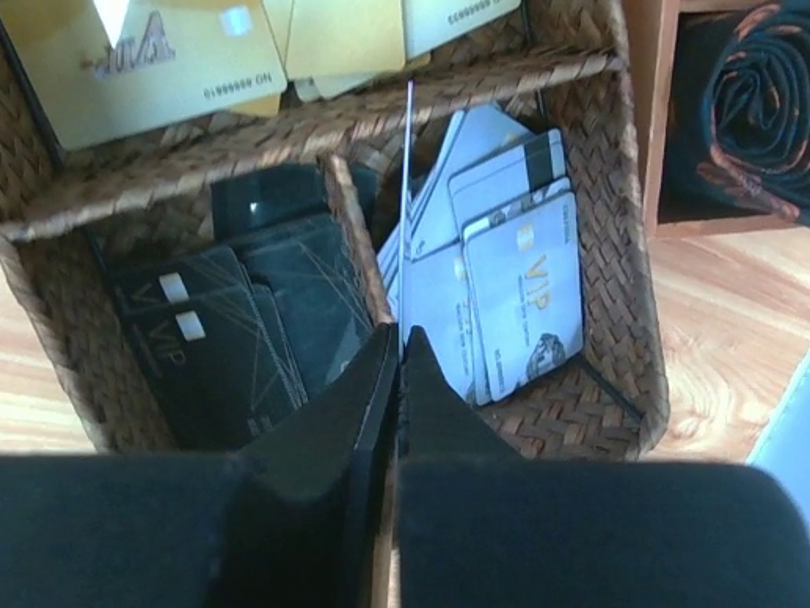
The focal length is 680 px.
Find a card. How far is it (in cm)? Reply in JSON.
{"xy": [143, 57], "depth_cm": 23.8}
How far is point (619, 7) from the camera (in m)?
0.204
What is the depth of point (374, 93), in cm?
24.7
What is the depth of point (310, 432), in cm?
8.6
